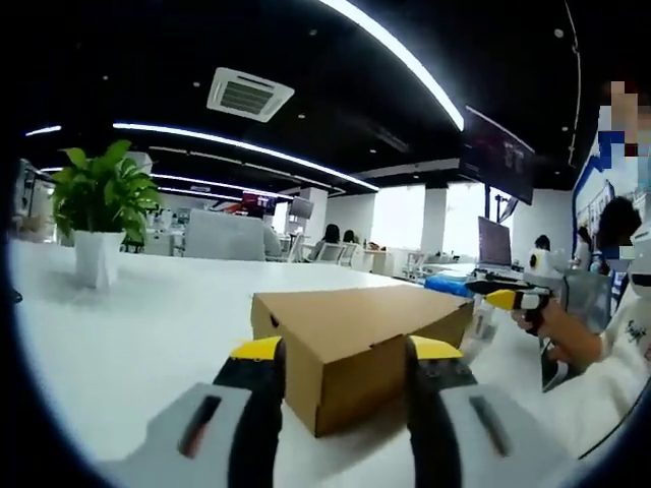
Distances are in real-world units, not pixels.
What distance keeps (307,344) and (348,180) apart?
5566mm

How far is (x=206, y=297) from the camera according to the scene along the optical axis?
415mm

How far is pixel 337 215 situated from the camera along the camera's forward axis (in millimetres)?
6272

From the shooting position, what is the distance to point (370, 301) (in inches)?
10.49

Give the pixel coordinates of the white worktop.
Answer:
[142,346]

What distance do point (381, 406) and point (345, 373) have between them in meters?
0.096

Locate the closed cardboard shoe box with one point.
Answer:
[371,346]

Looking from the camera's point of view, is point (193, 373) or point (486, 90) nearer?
point (193, 373)

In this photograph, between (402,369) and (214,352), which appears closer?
(402,369)

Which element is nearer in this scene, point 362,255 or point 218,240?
point 218,240

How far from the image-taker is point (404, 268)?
471.6 cm

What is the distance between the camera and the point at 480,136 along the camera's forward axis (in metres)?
0.746

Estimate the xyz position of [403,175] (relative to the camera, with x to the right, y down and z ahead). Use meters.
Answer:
(1.573, -1.770, 4.995)

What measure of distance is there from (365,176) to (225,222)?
15.173 feet

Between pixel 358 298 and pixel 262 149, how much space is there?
421.0 centimetres

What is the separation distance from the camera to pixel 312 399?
0.412 ft

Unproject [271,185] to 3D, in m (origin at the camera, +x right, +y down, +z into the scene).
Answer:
(-2.009, -1.769, 5.849)

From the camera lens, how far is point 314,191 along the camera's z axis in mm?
5736

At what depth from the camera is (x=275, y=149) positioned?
3896 mm
